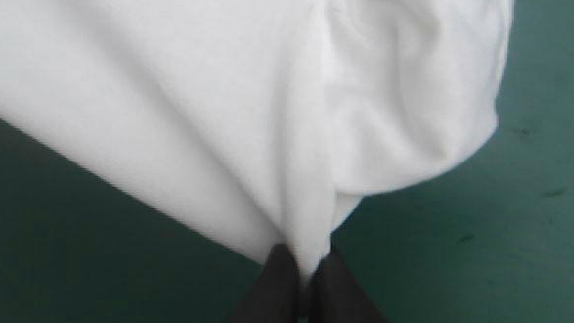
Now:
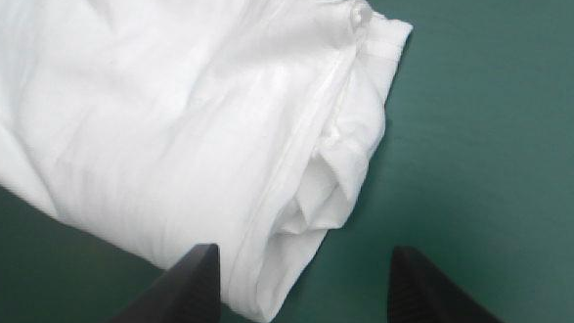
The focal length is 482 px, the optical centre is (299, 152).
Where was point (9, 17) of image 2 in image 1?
out of view
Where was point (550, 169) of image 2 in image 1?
out of view
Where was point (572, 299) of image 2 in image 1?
out of view
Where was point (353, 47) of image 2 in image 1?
out of view
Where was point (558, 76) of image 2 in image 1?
out of view
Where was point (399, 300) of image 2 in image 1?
on the gripper
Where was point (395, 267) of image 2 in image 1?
on the gripper
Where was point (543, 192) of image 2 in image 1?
out of view
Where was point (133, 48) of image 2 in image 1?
out of view
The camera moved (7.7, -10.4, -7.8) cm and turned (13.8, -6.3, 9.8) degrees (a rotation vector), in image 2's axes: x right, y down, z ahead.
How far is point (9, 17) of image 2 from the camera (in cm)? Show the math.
Match in image 1: out of view, so can't triangulate
Depth by eye: about 29.4 cm
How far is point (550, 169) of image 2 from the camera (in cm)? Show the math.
Match in image 1: out of view, so can't triangulate
Depth by eye: about 21.3 cm
